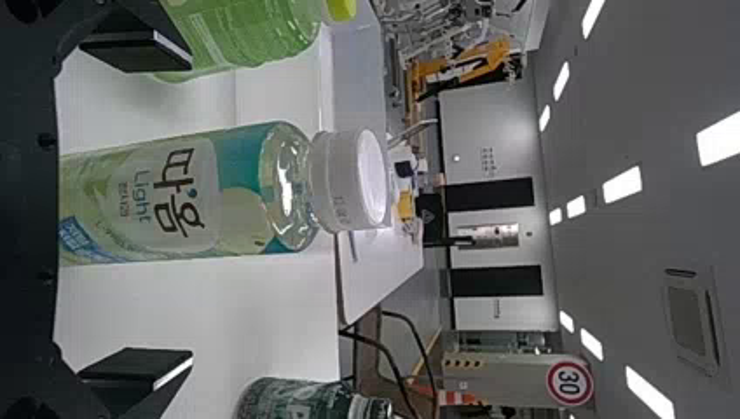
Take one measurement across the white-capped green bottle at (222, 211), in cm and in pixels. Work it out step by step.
Real size ≈ 4.8 cm
Opposite edges: (217, 131), (225, 255)
Size in pixels = √((225 − 217)² + (255 − 131)²) = 124 px
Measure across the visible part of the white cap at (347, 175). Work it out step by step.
Real size ≈ 4.0 cm
Opposite edges: (344, 131), (352, 228)
Size in pixels = √((352 − 344)² + (228 − 131)²) = 97 px
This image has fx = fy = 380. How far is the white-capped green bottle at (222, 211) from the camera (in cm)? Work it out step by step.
Distance = focal length × real size / size in pixels = 380 × 4.8 / 124 = 14.7 cm
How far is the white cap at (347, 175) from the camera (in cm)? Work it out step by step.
Distance = focal length × real size / size in pixels = 380 × 4.0 / 97 = 15.7 cm
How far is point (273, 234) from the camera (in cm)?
14.2
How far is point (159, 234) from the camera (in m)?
0.145
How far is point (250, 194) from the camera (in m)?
0.135
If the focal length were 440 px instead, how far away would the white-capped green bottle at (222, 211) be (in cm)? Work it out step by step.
Distance = focal length × real size / size in pixels = 440 × 4.8 / 124 = 17.0 cm
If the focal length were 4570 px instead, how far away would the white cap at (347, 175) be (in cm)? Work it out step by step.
Distance = focal length × real size / size in pixels = 4570 × 4.0 / 97 = 188.5 cm
